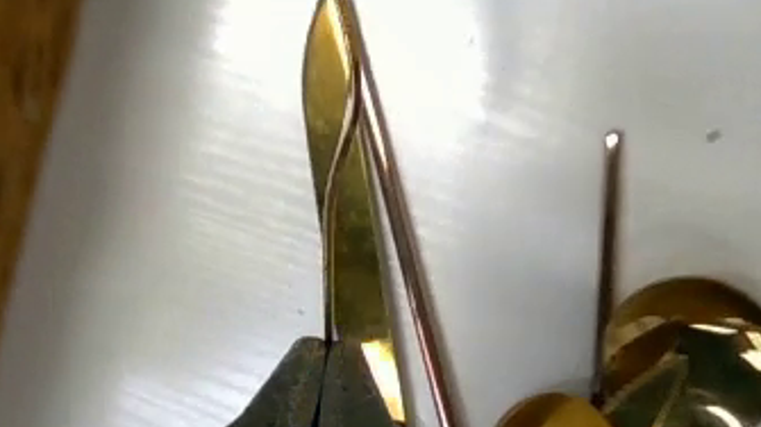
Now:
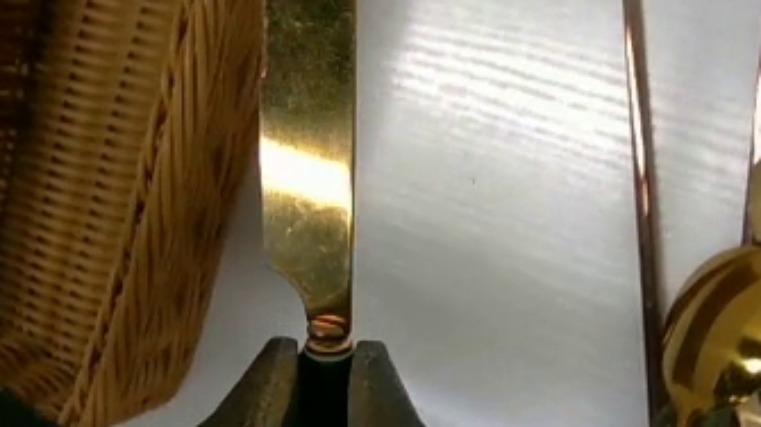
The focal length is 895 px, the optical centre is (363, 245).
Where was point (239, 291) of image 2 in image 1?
out of view
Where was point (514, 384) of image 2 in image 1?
out of view
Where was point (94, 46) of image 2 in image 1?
out of view
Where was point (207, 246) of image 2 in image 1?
out of view
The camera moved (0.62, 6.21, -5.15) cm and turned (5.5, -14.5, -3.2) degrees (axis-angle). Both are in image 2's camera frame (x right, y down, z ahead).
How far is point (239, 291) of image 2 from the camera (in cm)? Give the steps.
Same point in image 1: out of view, so can't triangulate
Estimated depth ~ 33.5 cm
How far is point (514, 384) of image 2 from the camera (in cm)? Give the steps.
Same point in image 1: out of view, so can't triangulate
Estimated depth ~ 28.3 cm
